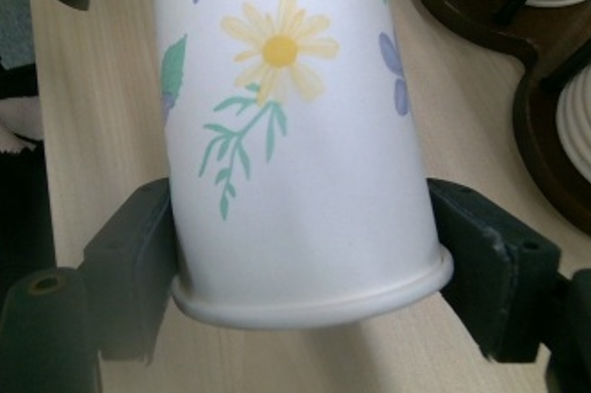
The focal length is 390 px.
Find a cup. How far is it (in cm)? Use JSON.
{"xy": [312, 253], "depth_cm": 5.6}
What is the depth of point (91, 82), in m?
0.186
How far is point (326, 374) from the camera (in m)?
0.137
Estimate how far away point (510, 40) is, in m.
0.170
